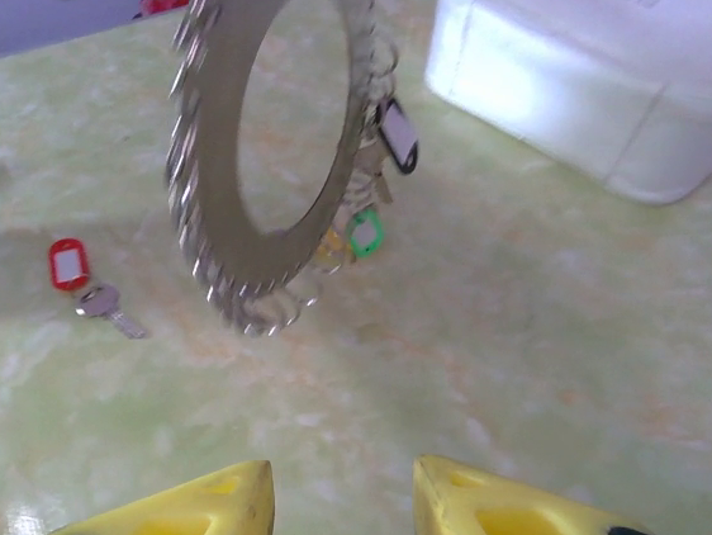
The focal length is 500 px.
Question: What distance is there between the red key tag at 67,252 and the silver key at 100,301?
Answer: 48 mm

Question: narrower than 10 mm, the red key tag at 67,252? Answer yes or no.
Answer: no

